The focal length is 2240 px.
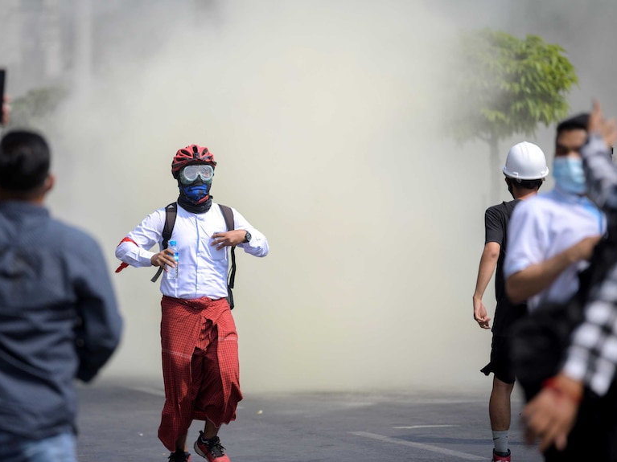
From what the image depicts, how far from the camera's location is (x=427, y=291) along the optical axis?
36.5 meters

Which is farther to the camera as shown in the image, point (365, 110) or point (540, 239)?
point (365, 110)

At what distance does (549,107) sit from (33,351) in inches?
1542

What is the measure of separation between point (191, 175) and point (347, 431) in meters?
3.74

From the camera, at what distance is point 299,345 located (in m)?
28.7

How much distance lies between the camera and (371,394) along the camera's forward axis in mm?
21283

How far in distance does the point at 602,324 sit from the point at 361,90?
36490 millimetres

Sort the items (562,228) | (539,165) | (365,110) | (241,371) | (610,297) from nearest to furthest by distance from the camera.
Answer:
1. (610,297)
2. (562,228)
3. (539,165)
4. (241,371)
5. (365,110)

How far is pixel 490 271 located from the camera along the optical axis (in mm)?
12213

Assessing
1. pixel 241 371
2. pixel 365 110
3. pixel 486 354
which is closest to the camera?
pixel 241 371

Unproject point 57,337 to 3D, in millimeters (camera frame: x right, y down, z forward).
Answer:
(-663, 283, 5909)

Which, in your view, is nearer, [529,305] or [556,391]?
[556,391]

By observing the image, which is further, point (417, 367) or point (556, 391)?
point (417, 367)

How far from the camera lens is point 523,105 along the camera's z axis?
4404 cm

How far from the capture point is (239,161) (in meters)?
37.0

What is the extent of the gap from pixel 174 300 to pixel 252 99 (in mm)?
26685

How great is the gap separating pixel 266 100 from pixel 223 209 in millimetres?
26176

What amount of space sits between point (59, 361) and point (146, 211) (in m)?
32.5

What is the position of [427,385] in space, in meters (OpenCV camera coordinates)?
(1.25, 1.63, 23.55)

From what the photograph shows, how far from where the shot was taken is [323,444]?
14696mm

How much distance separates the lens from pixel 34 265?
19.3 feet

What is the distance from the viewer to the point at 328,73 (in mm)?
41251

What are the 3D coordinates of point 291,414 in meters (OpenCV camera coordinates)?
(-0.14, 1.50, 18.25)
